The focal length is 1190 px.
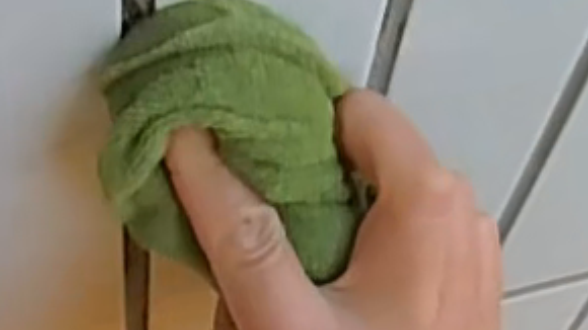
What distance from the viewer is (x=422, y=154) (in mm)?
285

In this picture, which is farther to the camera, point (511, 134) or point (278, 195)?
point (511, 134)

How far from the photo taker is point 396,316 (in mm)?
292

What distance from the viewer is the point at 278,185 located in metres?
0.283

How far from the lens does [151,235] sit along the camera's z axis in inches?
11.56

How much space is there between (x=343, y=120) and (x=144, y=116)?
55 mm

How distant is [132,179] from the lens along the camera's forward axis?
10.85 inches

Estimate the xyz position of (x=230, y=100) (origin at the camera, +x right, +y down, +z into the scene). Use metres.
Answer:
(-0.014, -0.014, 0.263)

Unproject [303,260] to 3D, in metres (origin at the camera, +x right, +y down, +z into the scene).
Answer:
(0.002, 0.024, 0.297)

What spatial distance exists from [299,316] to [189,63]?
6.9 centimetres

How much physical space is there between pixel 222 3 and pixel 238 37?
0.036ft

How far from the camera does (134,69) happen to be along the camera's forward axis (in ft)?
0.873

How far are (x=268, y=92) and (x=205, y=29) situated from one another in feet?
0.065

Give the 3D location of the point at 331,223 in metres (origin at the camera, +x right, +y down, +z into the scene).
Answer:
(0.009, 0.015, 0.297)

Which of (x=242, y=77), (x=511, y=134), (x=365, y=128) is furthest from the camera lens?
(x=511, y=134)

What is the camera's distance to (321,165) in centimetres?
28.9

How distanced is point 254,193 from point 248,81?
3.4 centimetres

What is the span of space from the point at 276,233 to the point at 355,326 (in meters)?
0.030

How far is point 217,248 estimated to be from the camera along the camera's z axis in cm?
28.6

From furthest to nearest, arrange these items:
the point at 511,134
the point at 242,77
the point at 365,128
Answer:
the point at 511,134, the point at 365,128, the point at 242,77

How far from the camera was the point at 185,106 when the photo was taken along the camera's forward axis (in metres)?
0.261

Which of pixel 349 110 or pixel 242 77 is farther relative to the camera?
pixel 349 110

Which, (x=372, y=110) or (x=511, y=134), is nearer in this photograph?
(x=372, y=110)
